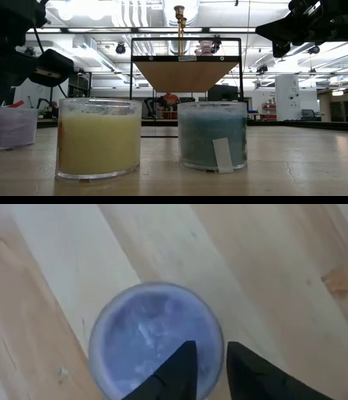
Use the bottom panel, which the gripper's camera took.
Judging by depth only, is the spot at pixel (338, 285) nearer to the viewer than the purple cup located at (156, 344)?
No

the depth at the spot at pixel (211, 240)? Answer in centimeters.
15.4 cm

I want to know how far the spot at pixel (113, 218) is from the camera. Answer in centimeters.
15.4 cm

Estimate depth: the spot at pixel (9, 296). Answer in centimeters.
14.5 cm

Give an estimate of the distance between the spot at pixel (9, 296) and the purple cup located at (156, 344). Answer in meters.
0.089 m

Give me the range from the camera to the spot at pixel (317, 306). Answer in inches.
5.9 in

